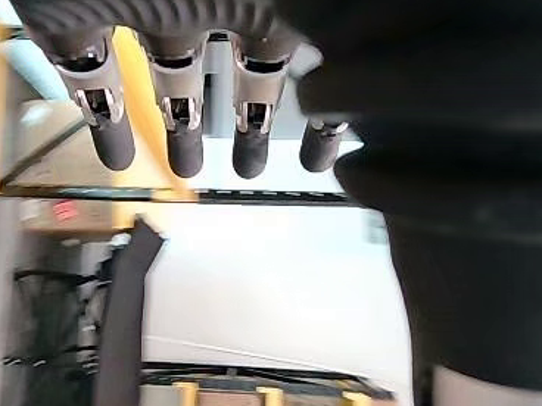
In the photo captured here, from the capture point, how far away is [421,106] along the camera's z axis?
5.6 centimetres

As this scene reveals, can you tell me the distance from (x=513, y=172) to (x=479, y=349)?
26 millimetres

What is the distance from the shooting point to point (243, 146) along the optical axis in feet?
0.552

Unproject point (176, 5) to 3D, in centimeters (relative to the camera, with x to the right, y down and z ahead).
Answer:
(-1.7, -3.5, 8.2)

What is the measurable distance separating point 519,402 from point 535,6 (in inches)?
1.95

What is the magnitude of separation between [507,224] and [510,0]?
0.078 feet

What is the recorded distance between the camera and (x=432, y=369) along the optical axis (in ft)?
0.235

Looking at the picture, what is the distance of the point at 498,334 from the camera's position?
0.062m

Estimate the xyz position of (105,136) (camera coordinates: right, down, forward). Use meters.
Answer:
(-0.060, -0.024, 0.160)

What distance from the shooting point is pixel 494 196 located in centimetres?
5.5

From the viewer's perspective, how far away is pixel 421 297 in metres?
0.068

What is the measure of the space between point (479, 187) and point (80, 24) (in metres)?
0.079

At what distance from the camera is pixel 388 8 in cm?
5.6

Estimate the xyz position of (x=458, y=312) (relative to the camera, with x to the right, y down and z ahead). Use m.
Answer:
(0.026, 0.015, 0.064)

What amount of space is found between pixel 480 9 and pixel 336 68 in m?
0.019

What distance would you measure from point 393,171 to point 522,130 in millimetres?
16

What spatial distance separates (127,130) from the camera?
164 mm

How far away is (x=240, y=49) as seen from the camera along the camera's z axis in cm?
11.1
